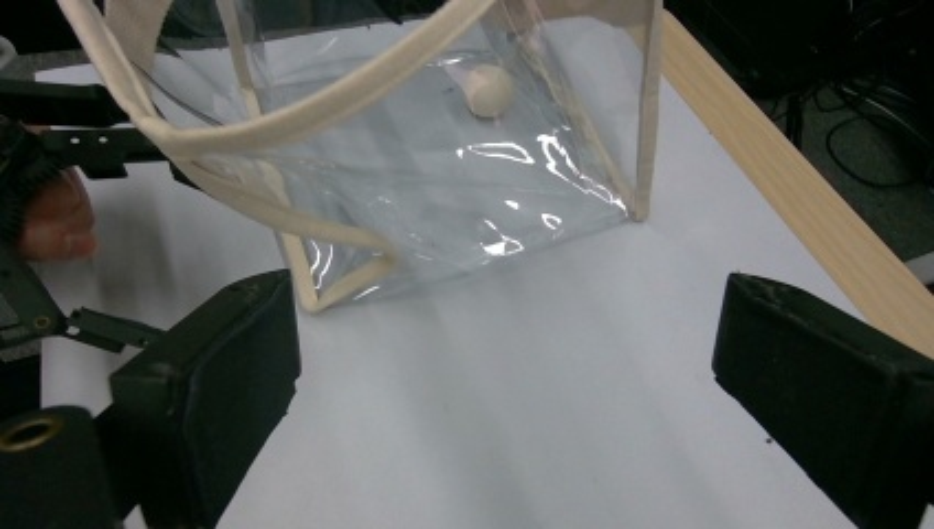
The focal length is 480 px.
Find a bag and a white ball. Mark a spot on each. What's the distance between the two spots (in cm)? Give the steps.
Bag: pixel (424, 131), depth ≈ 37.6 cm
White ball: pixel (487, 82), depth ≈ 40.8 cm
Offset across the image ≈ 7.2 cm
Depth offset = 40.8 - 37.6 = 3.2 cm
Total distance = √(offset across the image² + depth offset²) = √(7.2² + 3.2²) = 7.9 cm
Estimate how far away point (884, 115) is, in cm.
139.4
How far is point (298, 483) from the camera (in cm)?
24.5
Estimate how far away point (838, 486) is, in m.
0.069
